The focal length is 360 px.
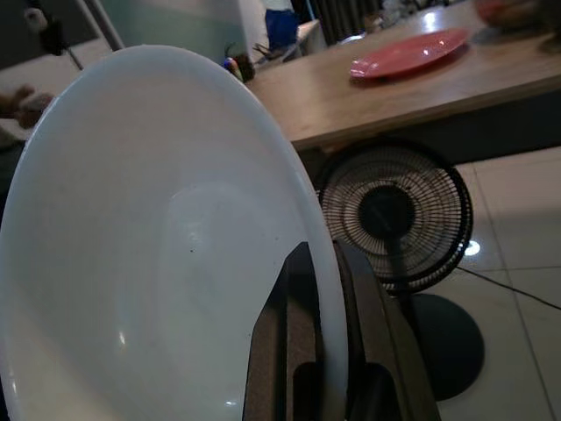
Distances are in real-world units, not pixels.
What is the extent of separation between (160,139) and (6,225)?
0.072 meters

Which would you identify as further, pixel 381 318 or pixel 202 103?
pixel 202 103

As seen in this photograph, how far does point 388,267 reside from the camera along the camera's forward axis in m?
0.737

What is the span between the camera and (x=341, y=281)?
0.252ft

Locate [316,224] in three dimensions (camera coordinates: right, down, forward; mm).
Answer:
(8, 4, 73)

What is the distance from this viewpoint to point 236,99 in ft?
0.265

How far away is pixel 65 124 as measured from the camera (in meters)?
0.125

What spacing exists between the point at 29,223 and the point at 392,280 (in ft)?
2.272

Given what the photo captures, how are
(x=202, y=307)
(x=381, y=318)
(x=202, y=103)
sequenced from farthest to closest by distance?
(x=202, y=307) > (x=202, y=103) > (x=381, y=318)

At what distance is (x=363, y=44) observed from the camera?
100.9 centimetres

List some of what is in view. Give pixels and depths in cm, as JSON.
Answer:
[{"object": "white bowl", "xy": [149, 255], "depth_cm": 15.0}]

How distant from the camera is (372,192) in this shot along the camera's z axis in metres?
0.737

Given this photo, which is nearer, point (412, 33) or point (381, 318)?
point (381, 318)

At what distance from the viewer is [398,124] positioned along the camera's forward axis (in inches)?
19.31

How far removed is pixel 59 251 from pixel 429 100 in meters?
0.491

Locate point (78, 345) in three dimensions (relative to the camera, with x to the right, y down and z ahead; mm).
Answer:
(-84, 58, 147)

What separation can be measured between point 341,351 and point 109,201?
11.9 centimetres

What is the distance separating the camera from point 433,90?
0.517 metres
